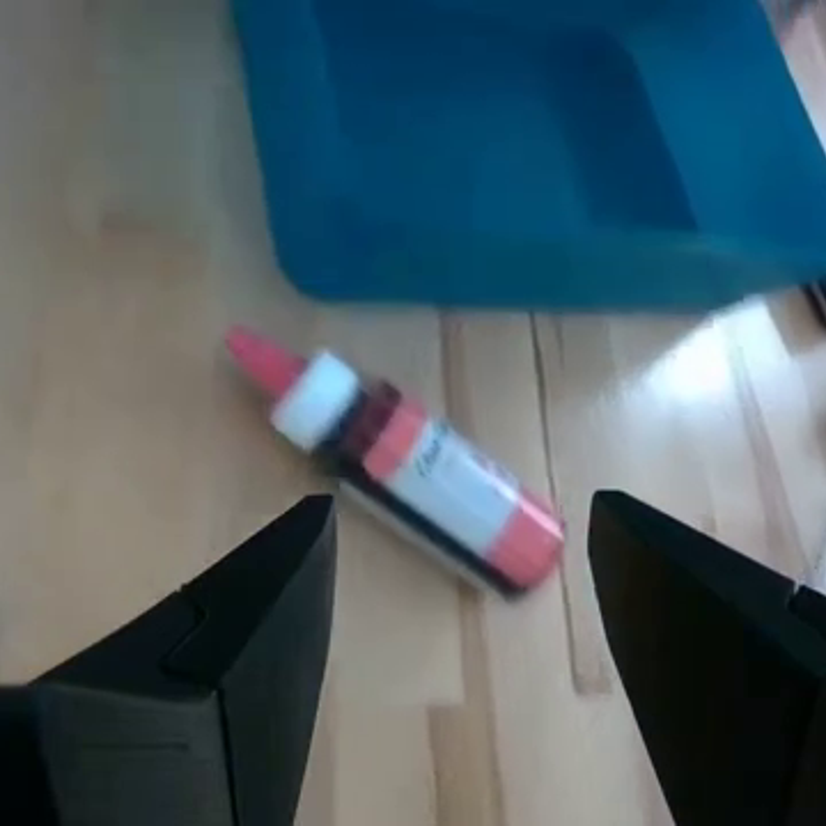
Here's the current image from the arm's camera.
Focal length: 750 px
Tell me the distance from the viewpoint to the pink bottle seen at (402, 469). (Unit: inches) I'd say 8.4in.
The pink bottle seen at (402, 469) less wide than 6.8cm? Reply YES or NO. YES.
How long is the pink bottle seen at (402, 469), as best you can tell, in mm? Probably 116mm.
